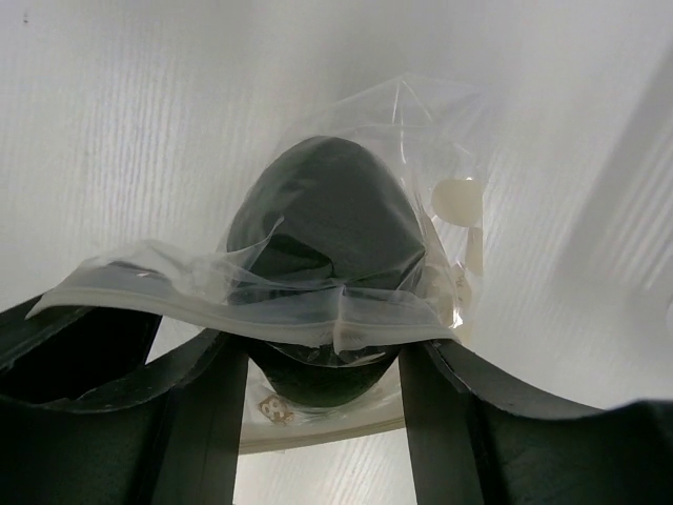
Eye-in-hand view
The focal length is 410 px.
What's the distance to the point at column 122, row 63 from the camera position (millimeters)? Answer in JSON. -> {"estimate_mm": 205}
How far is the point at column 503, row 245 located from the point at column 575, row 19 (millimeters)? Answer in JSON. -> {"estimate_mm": 115}
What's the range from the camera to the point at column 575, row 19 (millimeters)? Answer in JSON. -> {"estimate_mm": 195}
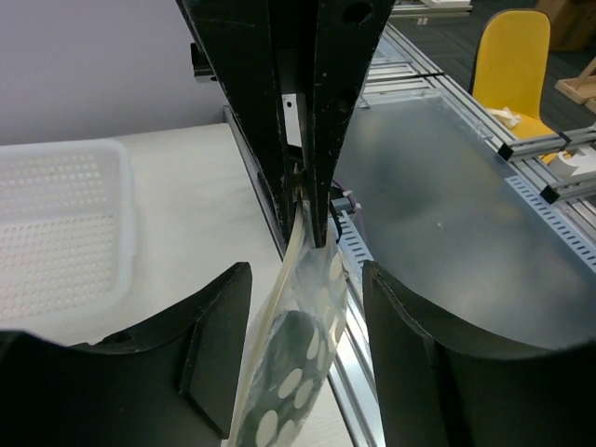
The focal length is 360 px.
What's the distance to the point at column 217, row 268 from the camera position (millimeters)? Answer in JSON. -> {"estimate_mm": 506}
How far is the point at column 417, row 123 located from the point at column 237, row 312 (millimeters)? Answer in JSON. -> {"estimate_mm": 763}
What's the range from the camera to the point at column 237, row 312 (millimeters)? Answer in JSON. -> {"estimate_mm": 120}
